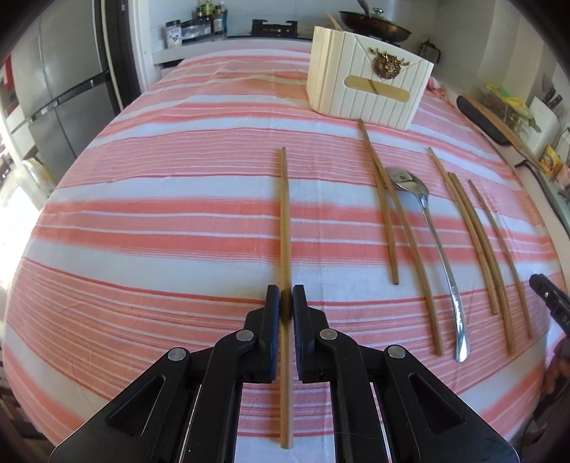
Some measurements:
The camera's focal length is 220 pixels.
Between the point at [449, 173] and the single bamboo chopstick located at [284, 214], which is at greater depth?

The point at [449, 173]

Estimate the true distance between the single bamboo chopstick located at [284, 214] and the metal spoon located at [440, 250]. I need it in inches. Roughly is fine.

5 in

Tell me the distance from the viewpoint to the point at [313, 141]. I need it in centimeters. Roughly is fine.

22 cm

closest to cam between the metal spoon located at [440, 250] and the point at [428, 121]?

The metal spoon located at [440, 250]

